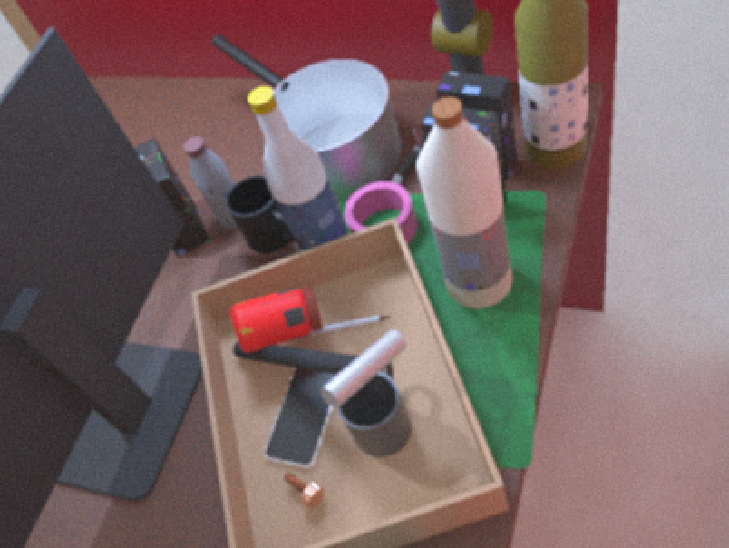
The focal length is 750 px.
[INFO] the bottle located at (x=211, y=178) / the hammer located at (x=332, y=363) distance: 40.6 cm
[INFO] viewer distance to the hammer located at (x=332, y=363): 83.6 cm
[INFO] the jar located at (x=276, y=318) camera depth: 94.6 cm
[INFO] depth reading for the bottle located at (x=211, y=178): 110.1 cm
[INFO] the spot at (x=385, y=146) or the spot at (x=417, y=349) farther away: the spot at (x=385, y=146)
[INFO] camera depth of the spot at (x=158, y=351): 106.6 cm
[INFO] real distance the jar located at (x=276, y=318) to the spot at (x=417, y=349): 18.9 cm
